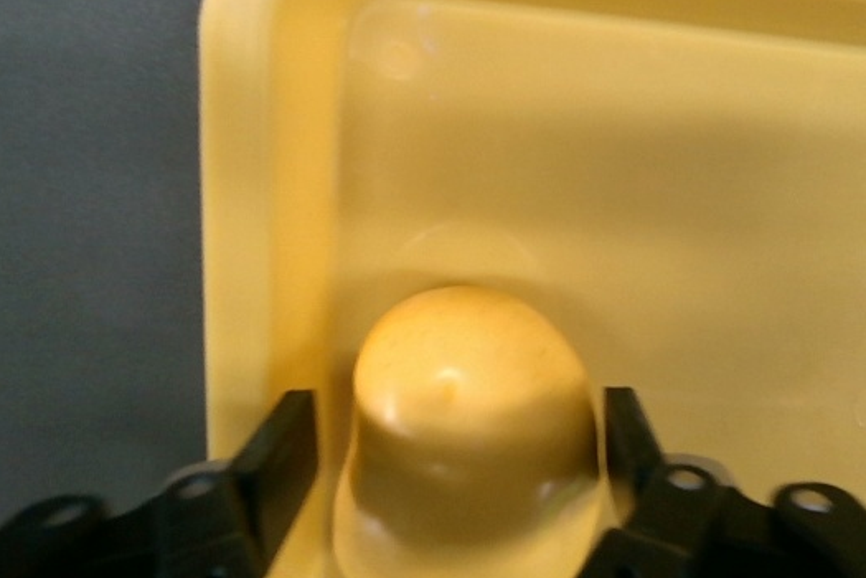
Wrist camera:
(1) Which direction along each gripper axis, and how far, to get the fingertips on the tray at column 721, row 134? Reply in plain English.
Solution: In the gripper's own frame, the offset from the fingertips to the tray at column 721, row 134 is 7.0 cm to the right, 7.9 cm up and 1.5 cm forward.
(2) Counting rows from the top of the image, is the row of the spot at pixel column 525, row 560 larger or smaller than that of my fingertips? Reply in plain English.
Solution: The row number is larger for the spot at pixel column 525, row 560.
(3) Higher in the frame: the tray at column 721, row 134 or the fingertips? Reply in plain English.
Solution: The tray at column 721, row 134 is higher in the frame.
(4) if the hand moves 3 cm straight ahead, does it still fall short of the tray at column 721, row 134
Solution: no
